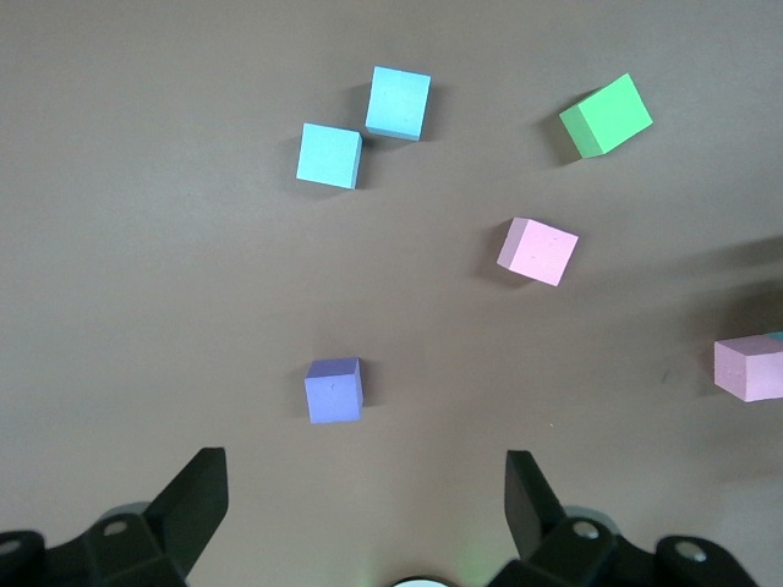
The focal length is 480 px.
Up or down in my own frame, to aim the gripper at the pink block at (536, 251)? Up
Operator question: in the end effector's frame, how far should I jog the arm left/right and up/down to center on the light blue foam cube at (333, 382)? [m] Left: 0.064 m, down: 0.072 m
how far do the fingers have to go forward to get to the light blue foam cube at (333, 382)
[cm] 39.5 cm
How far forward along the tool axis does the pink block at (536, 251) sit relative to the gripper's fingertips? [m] 0.371 m
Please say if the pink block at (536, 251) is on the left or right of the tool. Right
